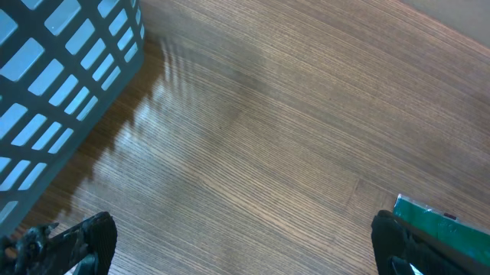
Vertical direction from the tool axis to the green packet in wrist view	Down.
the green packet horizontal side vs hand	Right.
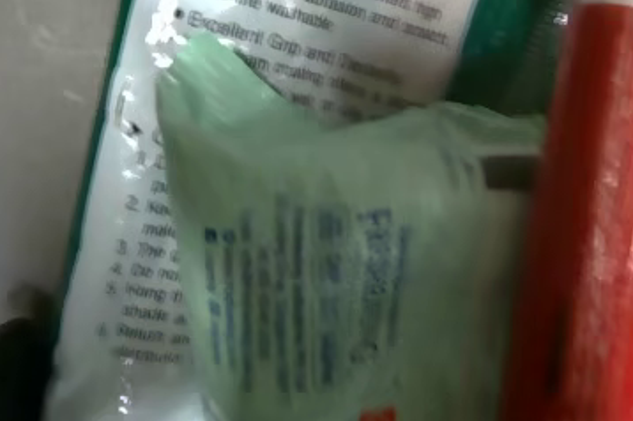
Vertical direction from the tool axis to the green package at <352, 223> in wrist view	Up.
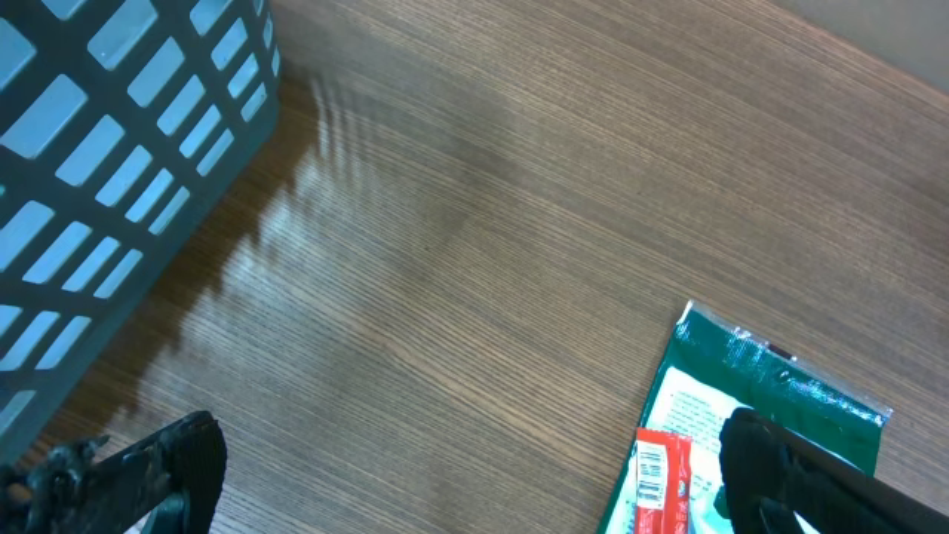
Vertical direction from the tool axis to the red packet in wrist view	Down.
